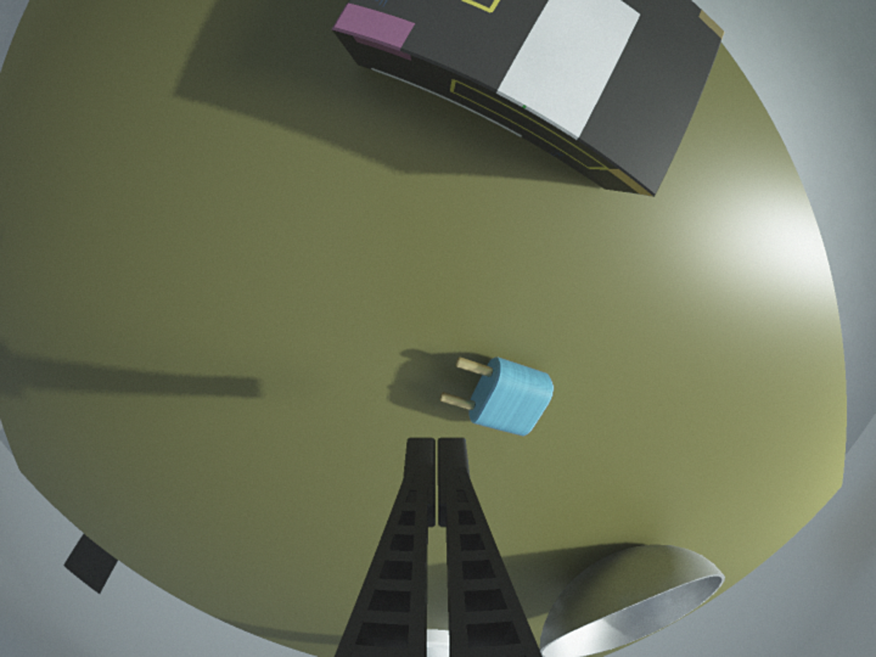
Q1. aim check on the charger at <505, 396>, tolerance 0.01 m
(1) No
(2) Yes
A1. (1) No

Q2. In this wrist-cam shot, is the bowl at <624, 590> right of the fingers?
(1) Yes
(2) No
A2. (1) Yes

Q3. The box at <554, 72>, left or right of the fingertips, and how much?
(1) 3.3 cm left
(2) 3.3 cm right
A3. (2) 3.3 cm right

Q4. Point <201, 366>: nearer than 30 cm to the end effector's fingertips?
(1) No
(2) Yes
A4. (2) Yes

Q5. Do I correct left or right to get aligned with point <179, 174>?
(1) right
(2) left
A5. (2) left

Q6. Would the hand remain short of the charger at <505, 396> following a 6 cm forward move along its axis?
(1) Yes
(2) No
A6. (2) No

